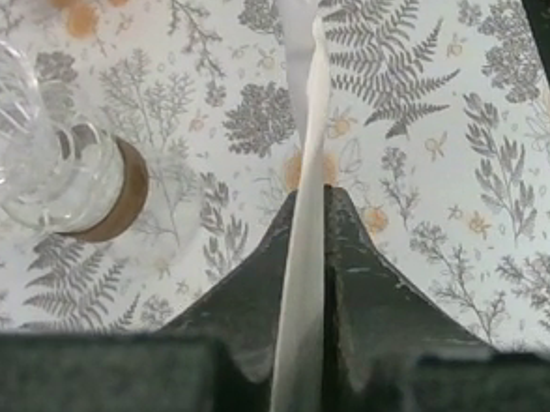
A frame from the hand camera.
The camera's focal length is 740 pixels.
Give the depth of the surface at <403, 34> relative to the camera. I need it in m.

0.530 m.

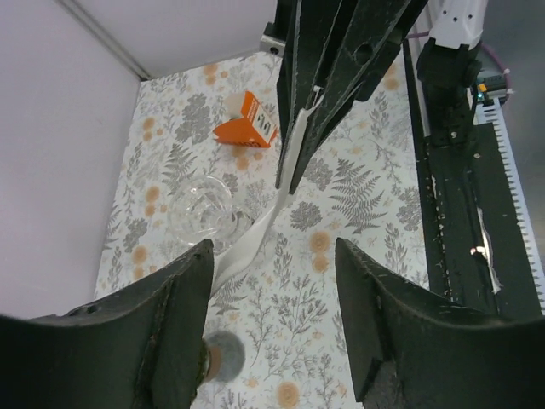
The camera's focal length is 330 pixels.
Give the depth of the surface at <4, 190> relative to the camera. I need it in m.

0.616 m.

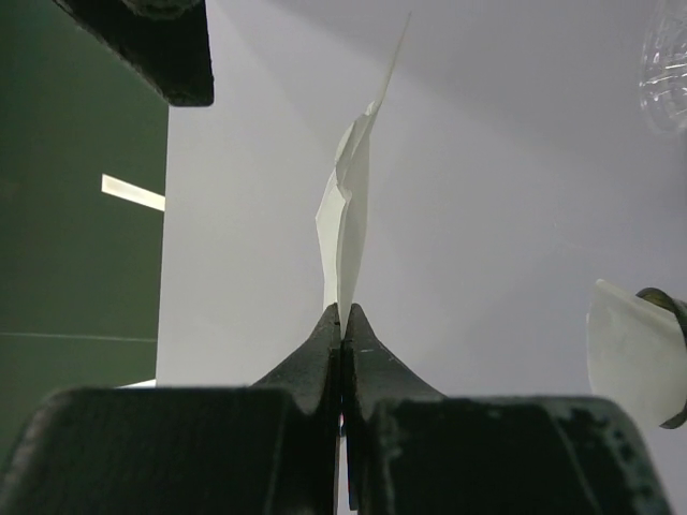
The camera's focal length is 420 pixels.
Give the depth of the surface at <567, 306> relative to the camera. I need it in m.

0.663 m.

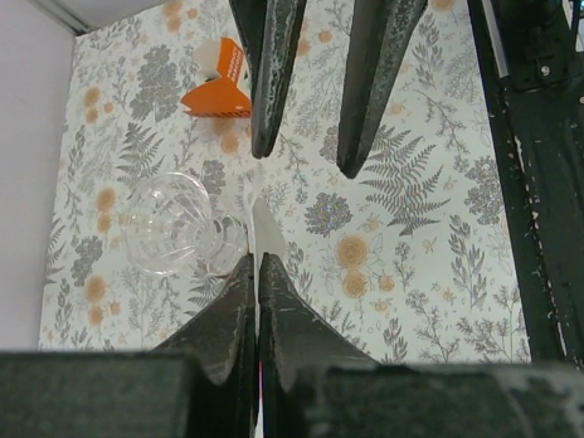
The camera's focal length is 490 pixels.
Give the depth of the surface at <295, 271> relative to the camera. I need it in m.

0.638 m.

